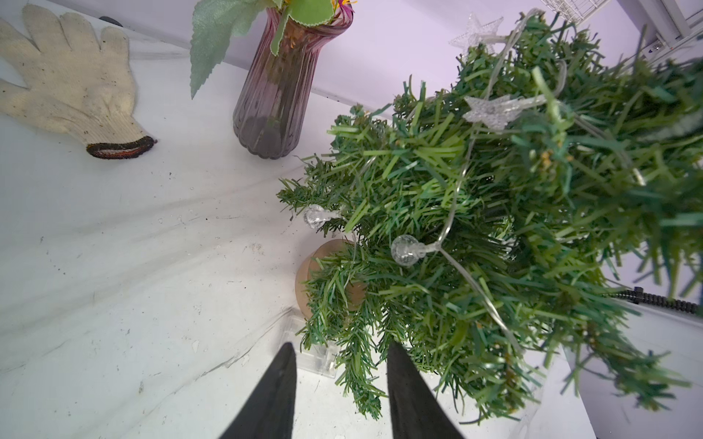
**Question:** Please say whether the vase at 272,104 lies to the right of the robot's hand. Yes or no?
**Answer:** No

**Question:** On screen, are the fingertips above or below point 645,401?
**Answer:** Above

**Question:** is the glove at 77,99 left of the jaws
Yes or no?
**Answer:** Yes

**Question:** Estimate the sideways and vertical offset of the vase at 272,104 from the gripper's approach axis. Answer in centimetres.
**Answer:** 9.4 centimetres left, 6.5 centimetres up

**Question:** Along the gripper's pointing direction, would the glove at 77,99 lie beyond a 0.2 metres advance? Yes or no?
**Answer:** Yes

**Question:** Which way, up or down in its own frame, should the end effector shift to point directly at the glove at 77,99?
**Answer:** Up

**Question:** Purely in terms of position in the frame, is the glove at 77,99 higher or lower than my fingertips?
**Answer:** Higher

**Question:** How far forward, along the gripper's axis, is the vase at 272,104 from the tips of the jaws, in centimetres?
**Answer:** Roughly 27.8 centimetres

